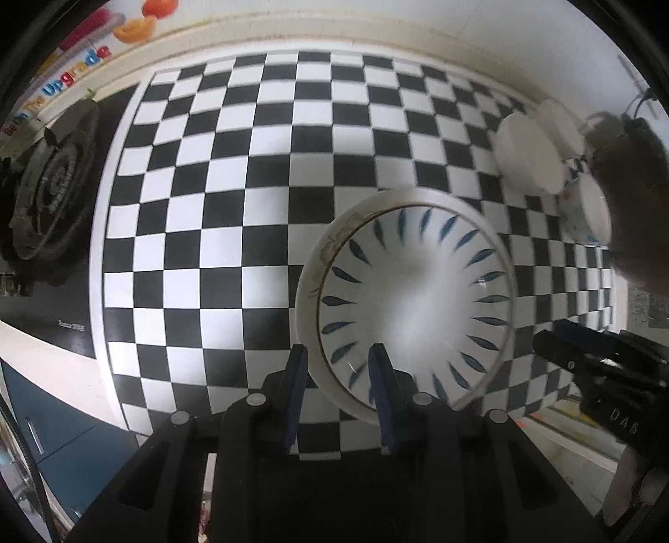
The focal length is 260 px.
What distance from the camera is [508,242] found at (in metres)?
0.258

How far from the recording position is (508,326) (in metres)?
0.201

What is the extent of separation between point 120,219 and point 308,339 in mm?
251

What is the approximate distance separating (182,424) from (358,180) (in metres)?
0.242

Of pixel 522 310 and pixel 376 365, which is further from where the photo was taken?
pixel 522 310

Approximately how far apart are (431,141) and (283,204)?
187 mm

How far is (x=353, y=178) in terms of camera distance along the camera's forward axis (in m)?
0.239

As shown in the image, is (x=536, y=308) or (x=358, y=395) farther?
(x=536, y=308)

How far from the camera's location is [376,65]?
24.9 centimetres

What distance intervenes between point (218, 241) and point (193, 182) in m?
0.074

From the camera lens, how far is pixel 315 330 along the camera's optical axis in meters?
0.182

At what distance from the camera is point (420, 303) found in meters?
0.221

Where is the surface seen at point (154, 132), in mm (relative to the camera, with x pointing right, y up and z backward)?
(-225, 187, -214)

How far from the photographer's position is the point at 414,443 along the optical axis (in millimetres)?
62

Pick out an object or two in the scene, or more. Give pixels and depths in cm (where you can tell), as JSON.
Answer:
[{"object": "larger white flower-patterned plate", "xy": [314, 275], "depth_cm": 18.4}, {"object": "gas burner", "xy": [50, 183]}]

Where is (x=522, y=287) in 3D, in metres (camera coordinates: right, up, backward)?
(0.233, -0.005, -0.259)

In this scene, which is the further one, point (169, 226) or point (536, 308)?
point (536, 308)

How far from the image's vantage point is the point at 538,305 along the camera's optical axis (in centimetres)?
26.1
